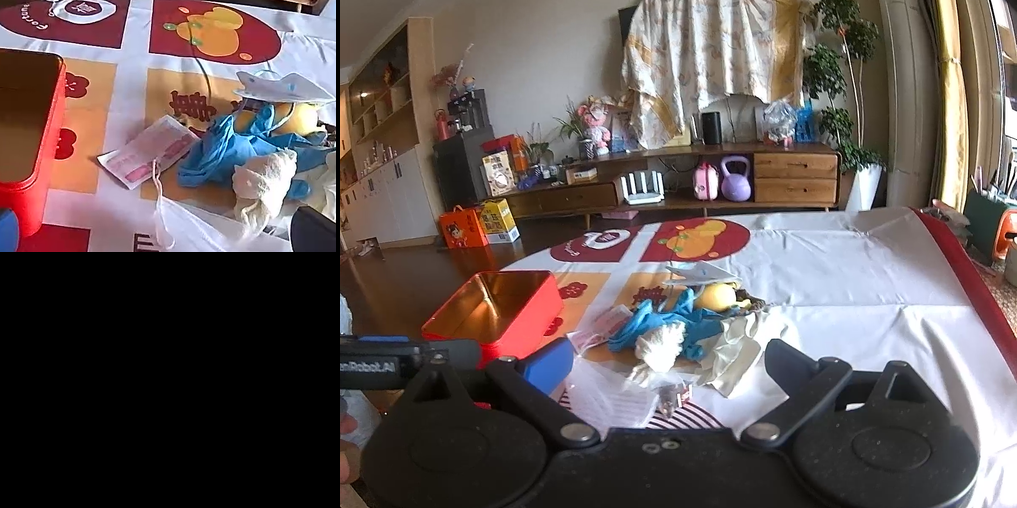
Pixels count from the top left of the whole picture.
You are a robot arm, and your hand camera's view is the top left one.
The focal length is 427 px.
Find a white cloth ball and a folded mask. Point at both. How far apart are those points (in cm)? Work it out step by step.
White cloth ball: pixel (265, 185), depth: about 34.6 cm
Folded mask: pixel (279, 88), depth: about 44.0 cm
Gap across the image: about 9.5 cm
Depth gap = 44.0 - 34.6 = 9.4 cm
Total distance = sqrt(gap across the image^2 + depth gap^2) = sqrt(9.5^2 + 9.4^2) = 13.4 cm
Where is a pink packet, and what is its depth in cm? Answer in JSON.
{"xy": [148, 151], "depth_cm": 41.9}
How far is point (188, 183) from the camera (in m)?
0.381
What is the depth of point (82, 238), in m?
0.330
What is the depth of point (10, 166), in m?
0.384
